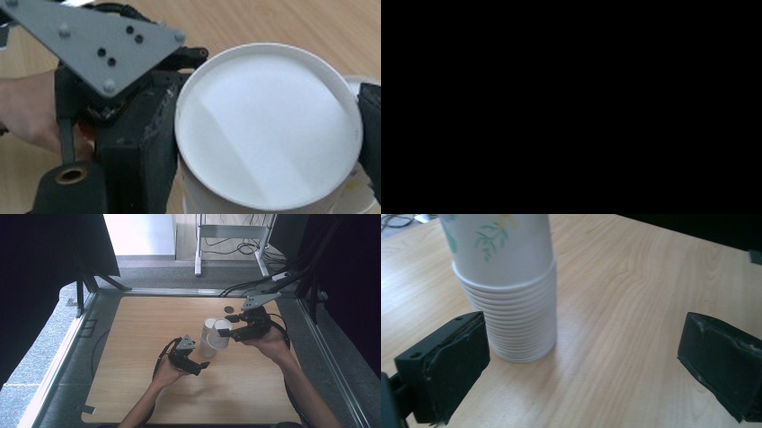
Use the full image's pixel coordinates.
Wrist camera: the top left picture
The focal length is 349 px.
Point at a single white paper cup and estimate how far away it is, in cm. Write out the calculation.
Pixel: (266, 138)
Edges: (184, 169), (359, 150)
Apparent span = √((359 - 184)² + (169 - 150)²) = 176 px
True span ≈ 4.4 cm
Depth = focal length × true span / apparent span = 349 × 4.4 / 176 = 8.7 cm
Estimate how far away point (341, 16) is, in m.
0.505
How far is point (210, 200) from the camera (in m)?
0.088
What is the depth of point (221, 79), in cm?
10.3
